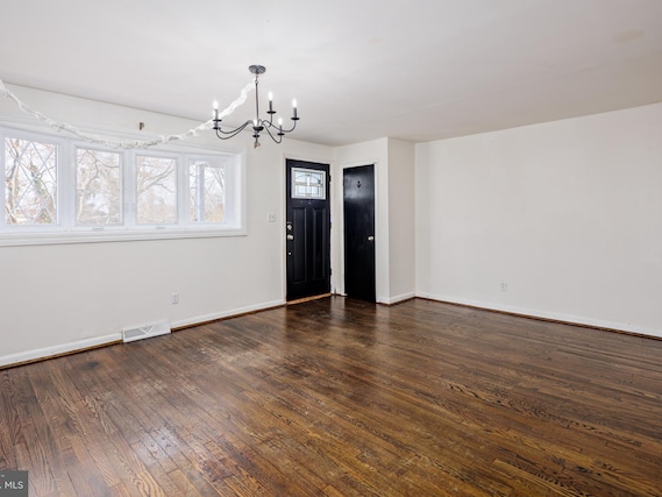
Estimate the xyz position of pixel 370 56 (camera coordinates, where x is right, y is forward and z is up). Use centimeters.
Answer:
(28, 272, 137)

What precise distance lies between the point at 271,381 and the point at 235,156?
3.05 metres

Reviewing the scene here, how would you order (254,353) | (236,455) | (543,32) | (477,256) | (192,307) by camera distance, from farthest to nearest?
(477,256)
(192,307)
(254,353)
(543,32)
(236,455)

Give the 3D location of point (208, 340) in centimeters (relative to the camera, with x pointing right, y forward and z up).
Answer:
(-128, 394, -96)

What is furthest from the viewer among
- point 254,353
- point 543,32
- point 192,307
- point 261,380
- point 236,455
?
point 192,307

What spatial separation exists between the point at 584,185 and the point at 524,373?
2.54 meters

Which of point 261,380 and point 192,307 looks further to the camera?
point 192,307

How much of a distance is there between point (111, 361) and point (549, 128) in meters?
5.36

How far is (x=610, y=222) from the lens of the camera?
4.29m

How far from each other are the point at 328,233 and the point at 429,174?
179cm

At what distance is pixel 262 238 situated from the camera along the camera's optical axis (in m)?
5.16

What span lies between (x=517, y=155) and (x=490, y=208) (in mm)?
745

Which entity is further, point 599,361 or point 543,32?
point 599,361

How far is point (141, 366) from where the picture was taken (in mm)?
3258

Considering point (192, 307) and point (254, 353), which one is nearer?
point (254, 353)

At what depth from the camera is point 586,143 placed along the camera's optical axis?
441 cm

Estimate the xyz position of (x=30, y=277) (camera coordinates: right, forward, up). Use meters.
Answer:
(-2.69, 3.34, -0.26)

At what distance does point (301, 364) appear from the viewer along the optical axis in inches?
130

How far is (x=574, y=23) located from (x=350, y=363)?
9.32 feet

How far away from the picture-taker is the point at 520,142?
4902mm

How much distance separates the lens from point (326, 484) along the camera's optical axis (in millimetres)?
1825

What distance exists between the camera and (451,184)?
5.58m

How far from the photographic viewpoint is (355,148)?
5.82 metres
